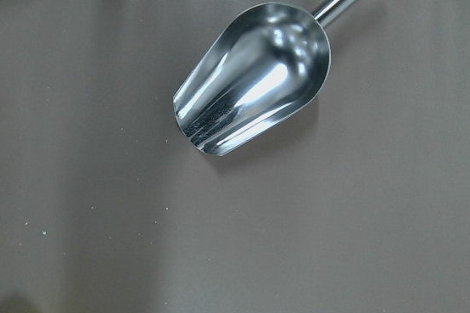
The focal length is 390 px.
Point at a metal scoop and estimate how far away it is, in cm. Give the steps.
Pixel: (255, 72)
Edge pixels: (247, 9), (323, 85)
Size in pixels = √((323 − 247)² + (85 − 9)²) = 107 px
True size ≈ 9.0 cm
Distance from the camera = focal length × true size ÷ size in pixels = 390 × 9.0 ÷ 107 = 32.8 cm
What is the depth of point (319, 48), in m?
0.33
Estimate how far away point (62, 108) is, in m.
0.37
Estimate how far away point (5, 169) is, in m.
0.37
